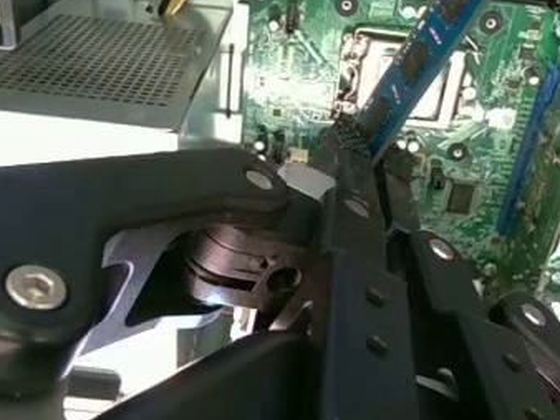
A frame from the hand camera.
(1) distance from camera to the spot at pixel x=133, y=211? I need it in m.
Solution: about 0.09m
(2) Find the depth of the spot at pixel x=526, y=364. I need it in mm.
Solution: about 93mm
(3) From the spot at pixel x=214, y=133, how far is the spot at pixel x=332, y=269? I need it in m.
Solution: about 0.29m
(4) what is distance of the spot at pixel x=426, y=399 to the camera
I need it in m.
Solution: about 0.09m
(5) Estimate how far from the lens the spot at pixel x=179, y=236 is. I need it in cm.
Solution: about 11cm
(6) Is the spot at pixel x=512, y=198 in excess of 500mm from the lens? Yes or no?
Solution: no
